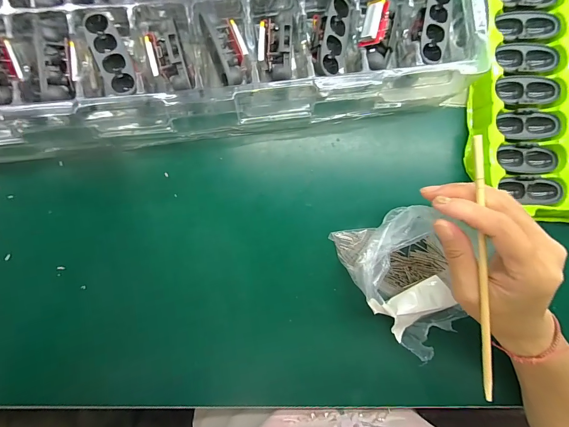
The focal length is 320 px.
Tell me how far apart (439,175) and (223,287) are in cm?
23.9

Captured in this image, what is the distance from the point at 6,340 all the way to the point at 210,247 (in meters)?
0.209

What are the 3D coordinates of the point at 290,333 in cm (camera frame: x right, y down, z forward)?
(0.6, 11.7, 31.1)

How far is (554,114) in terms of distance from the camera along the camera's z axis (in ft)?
1.007

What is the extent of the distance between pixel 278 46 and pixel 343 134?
0.103 meters

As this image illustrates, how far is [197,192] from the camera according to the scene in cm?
30.0

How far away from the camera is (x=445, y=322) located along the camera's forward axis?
12.12 inches

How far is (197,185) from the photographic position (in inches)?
11.79

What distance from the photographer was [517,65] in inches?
12.18

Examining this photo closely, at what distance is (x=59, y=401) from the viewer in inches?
11.87

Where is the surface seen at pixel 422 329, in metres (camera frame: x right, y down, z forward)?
(0.134, 0.113, 0.311)

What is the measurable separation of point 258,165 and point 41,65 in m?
0.180

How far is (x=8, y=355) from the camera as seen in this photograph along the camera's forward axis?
297mm

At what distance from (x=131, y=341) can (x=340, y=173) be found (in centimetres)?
26.4

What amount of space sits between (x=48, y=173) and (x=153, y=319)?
167 mm

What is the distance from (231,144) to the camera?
0.299 metres

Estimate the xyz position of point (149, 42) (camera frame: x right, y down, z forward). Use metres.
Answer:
(-0.107, -0.135, 0.250)

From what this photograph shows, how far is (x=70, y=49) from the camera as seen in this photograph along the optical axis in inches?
9.65
